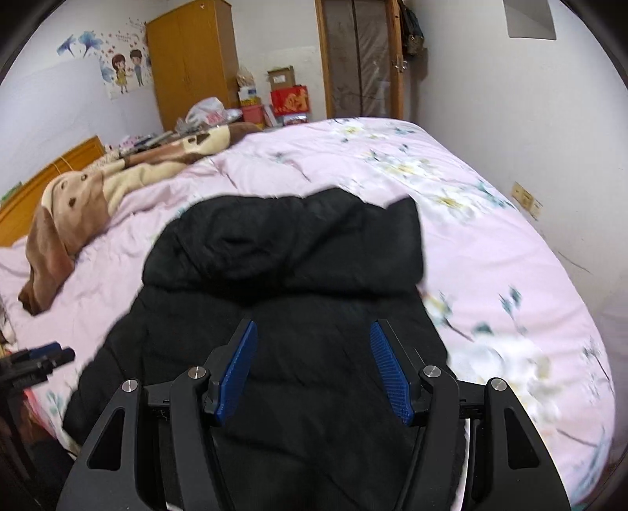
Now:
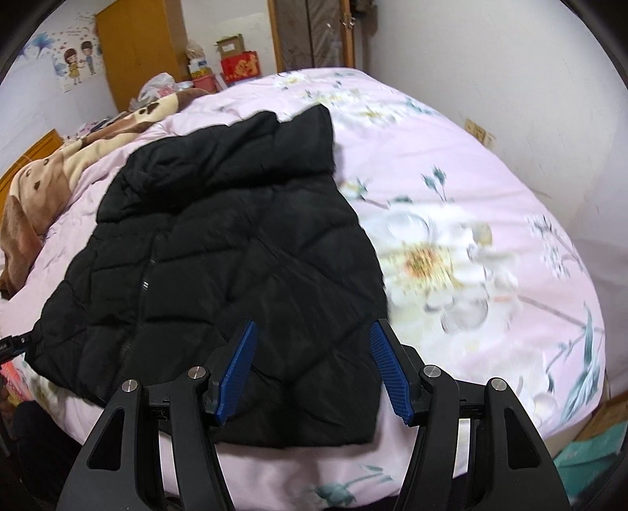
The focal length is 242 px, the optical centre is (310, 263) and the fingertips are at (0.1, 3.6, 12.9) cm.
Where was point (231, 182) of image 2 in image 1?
[316, 288]
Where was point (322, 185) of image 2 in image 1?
[413, 309]
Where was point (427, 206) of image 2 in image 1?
[505, 340]
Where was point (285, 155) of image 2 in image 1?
[378, 267]
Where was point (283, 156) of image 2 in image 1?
[376, 268]
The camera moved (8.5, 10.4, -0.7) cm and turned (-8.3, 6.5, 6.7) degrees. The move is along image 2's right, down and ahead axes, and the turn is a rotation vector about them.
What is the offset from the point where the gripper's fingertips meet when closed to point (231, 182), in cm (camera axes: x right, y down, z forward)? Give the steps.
In image 1: (316, 288)
Lens distortion: too large to triangulate
Estimated depth ~ 31.8 cm
Right of the camera ~ -11.3 cm
Down from the camera ~ -11.6 cm
Offset = (right, down, depth) - fingertips = (-11.3, -11.6, 31.8) - (0.1, 3.6, 12.9) = (-11.4, -15.2, 18.9) cm
Would closing now pinch that exact spot? no
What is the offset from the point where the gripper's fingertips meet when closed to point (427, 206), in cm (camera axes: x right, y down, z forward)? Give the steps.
In image 1: (505, 340)
Lens distortion: too large to triangulate
Estimated depth ~ 27.2 cm
Right of the camera ~ 14.6 cm
Down from the camera ~ -7.1 cm
Offset = (right, down, depth) - fingertips = (14.6, -7.1, 27.2) - (0.1, 3.6, 12.9) = (14.5, -10.7, 14.3) cm
Would closing now pinch that exact spot? no
